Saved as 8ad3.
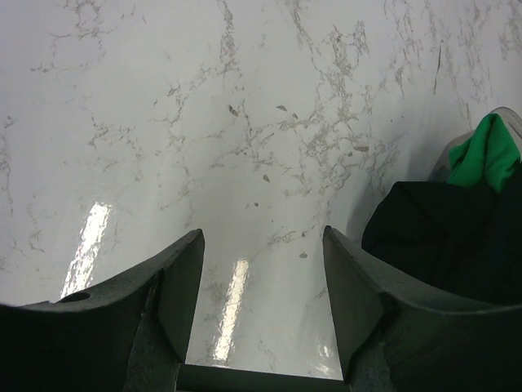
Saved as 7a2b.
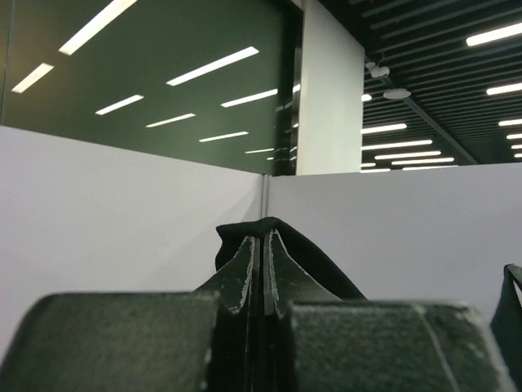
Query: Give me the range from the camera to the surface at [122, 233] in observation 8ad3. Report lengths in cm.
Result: 32
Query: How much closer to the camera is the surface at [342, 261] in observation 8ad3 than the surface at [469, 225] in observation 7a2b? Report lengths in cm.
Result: 67
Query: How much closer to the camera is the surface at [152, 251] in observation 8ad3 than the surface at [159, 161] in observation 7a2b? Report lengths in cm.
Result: 45
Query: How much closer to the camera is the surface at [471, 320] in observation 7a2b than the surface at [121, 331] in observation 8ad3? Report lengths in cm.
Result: 3
